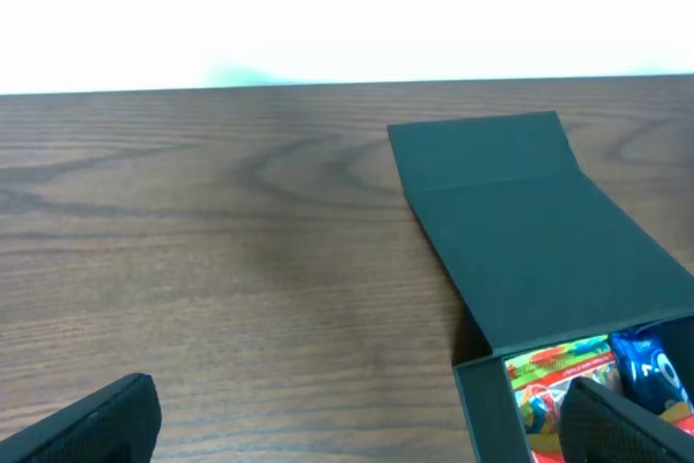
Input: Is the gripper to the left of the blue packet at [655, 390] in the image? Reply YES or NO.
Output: YES
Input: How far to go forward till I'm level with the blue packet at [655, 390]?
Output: ~192 millimetres
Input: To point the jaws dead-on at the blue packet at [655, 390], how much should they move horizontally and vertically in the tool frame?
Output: 241 millimetres to the right and 187 millimetres down
